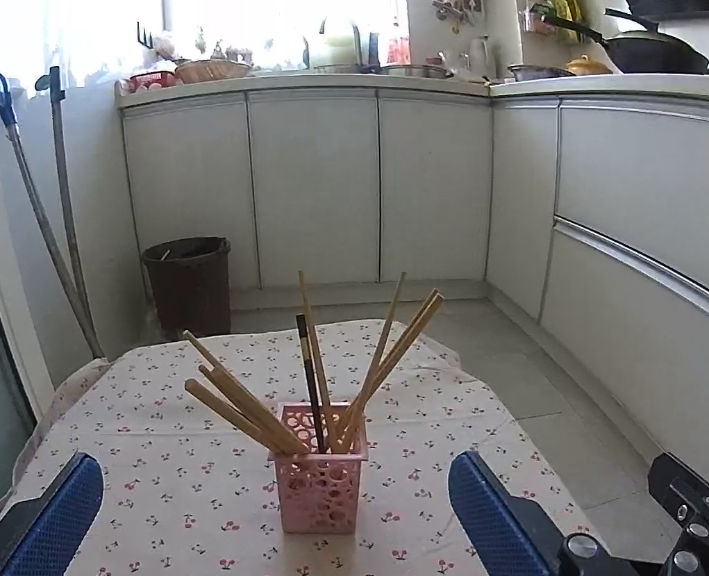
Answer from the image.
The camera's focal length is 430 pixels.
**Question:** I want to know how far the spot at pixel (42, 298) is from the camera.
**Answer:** 66.2 cm

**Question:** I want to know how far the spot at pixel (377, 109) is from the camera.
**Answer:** 129.3 cm

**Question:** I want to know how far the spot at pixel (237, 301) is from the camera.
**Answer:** 143.9 cm

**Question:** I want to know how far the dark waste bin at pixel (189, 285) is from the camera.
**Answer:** 109.3 cm

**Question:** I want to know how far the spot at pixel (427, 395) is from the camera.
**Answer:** 56.6 cm

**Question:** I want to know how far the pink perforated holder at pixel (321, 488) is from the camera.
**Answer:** 32.6 cm

